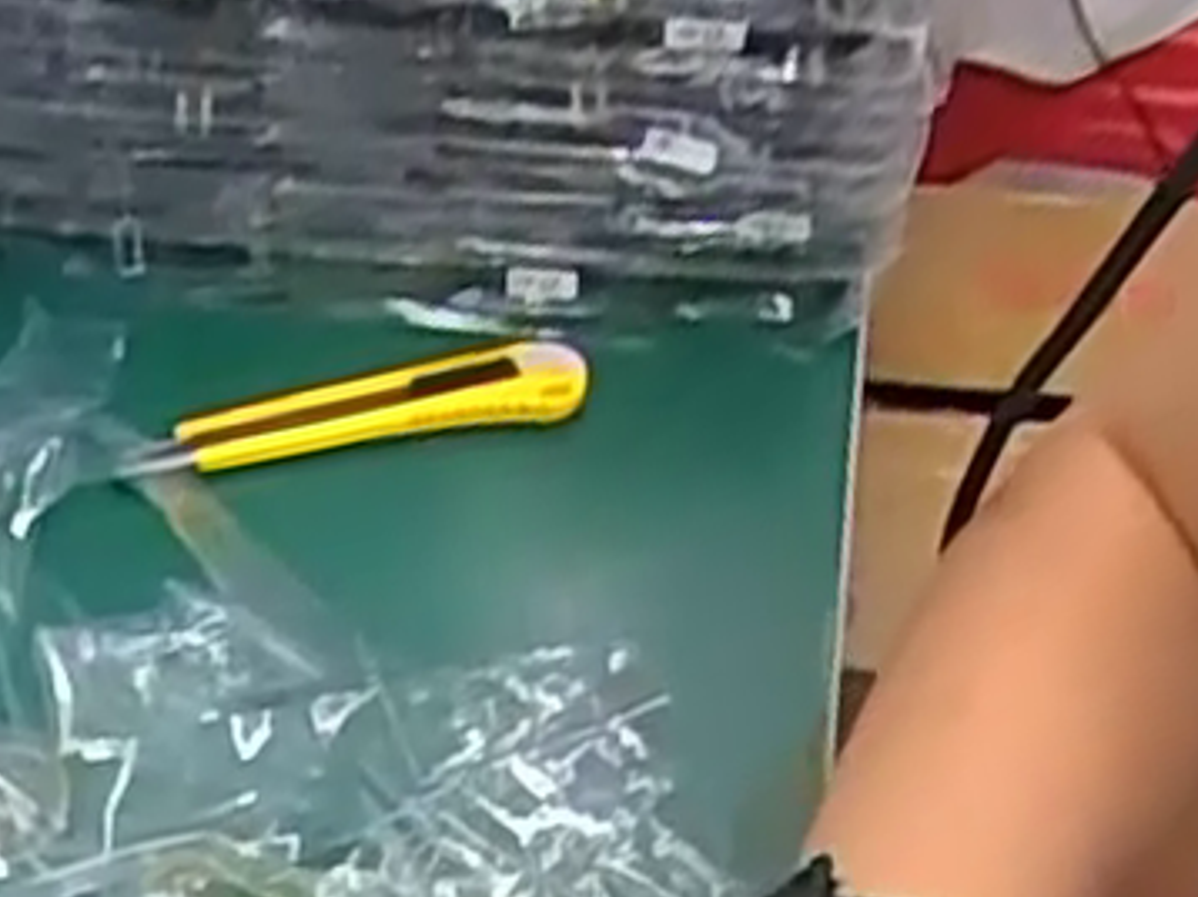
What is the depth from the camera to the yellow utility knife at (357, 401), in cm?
60.6
